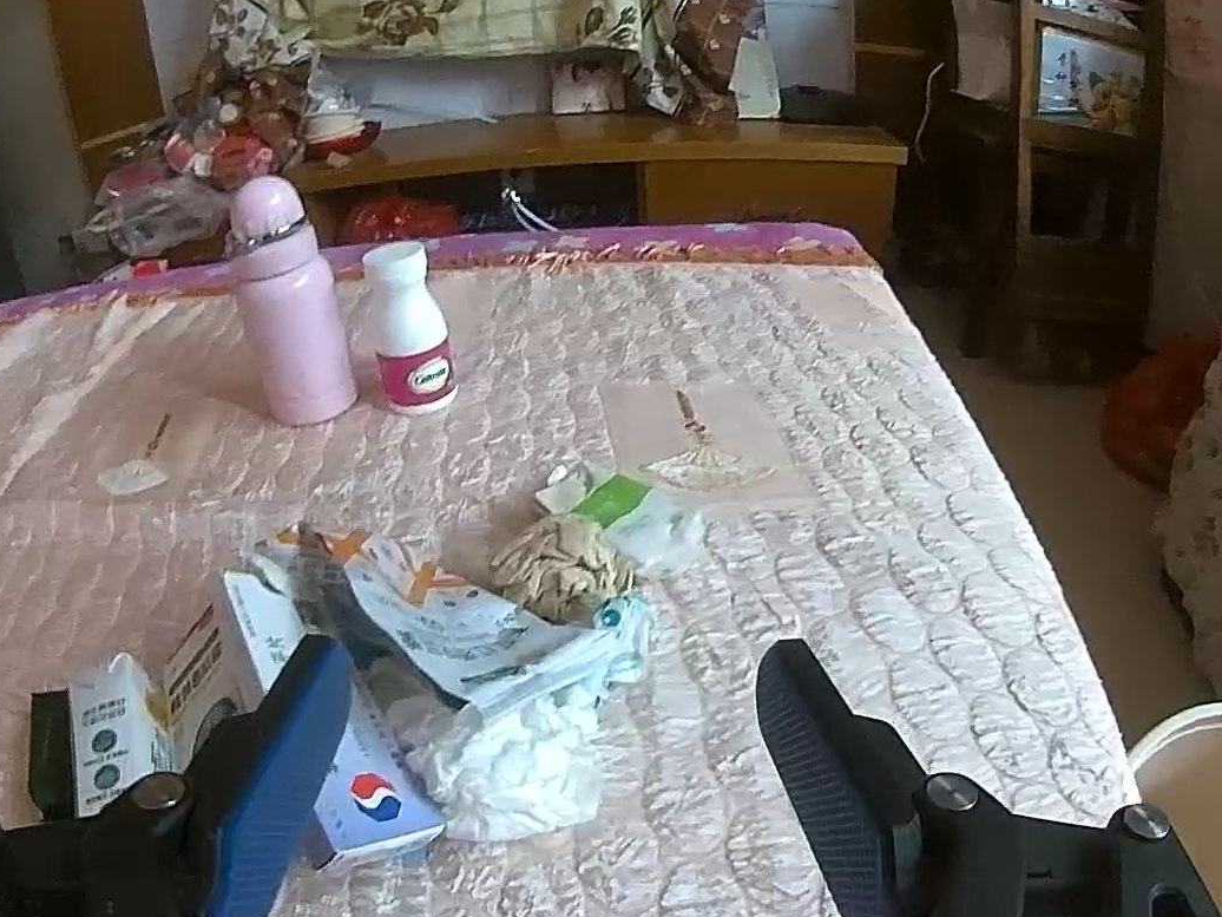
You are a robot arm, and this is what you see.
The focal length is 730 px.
What's the actual width across the white bottle @ (406,319)?
A) 4.2 in
B) 2.9 in
C) 2.0 in
D) 6.2 in
Answer:
C)
How far does the white bottle @ (406,319) extend at its longest?
A) 4.3 in
B) 8.5 in
Answer:
A)
Depth estimate for the pink bottle @ (282,281), please.
A) 16.4 in
B) 24.0 in
Answer:
A)
What's the camera's distance to the white bottle @ (406,319)?
A) 11.8 in
B) 17.1 in
Answer:
B)
